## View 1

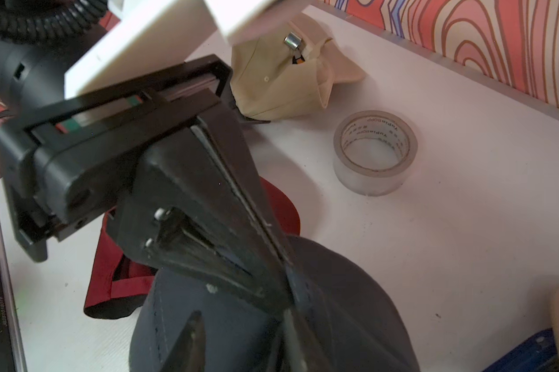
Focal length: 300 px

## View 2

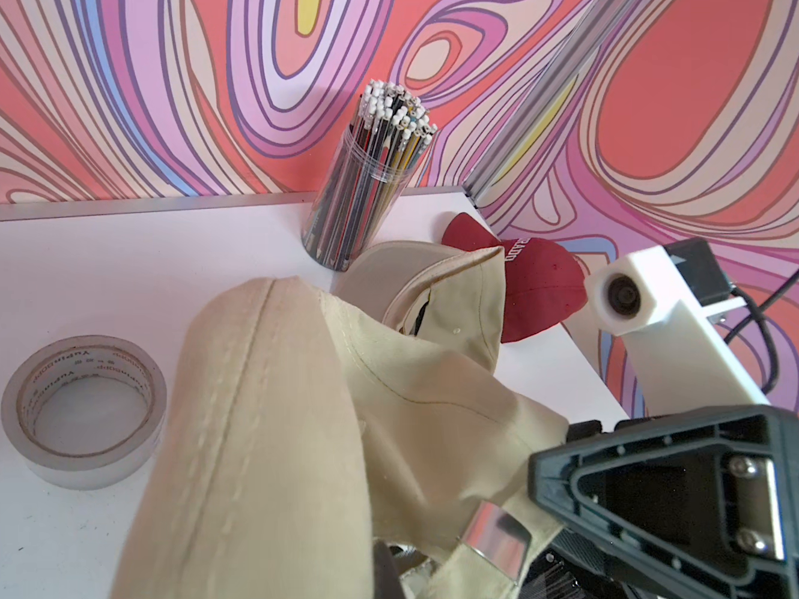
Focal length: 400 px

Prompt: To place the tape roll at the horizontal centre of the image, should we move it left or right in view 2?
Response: right

